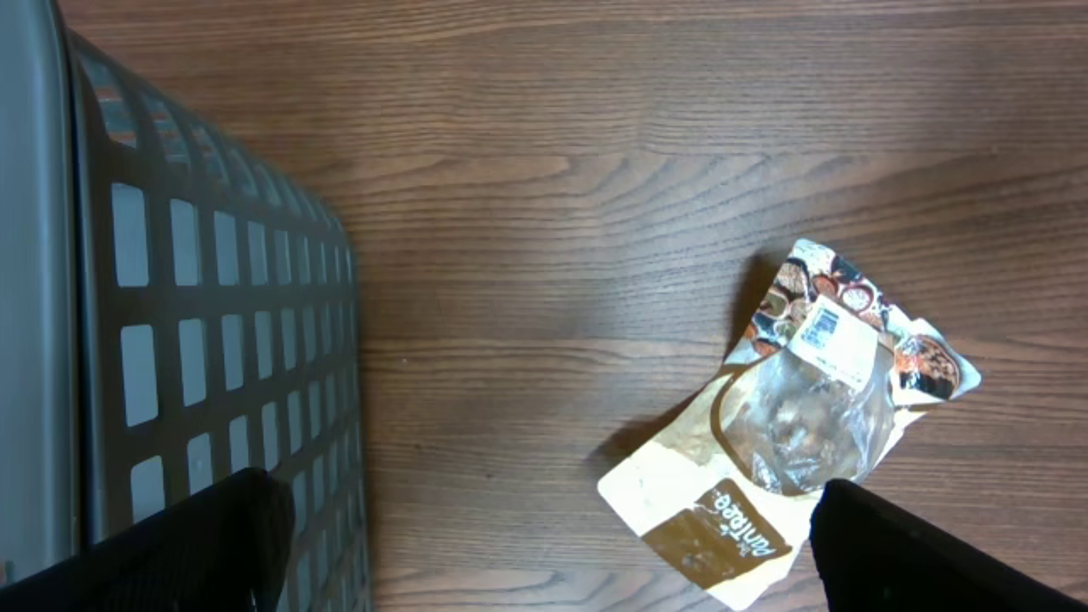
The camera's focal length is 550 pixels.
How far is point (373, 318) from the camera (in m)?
0.38
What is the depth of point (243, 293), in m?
0.20
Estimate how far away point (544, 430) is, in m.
0.38
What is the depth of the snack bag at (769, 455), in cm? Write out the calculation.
Physical span ≈ 20.8 cm
Endpoints: (677, 567), (894, 305)
Apparent span = √((894 − 677)² + (567 − 305)²) = 340 px
Depth = focal length × physical span ÷ apparent span = 550 × 20.8 ÷ 340 = 33.6 cm
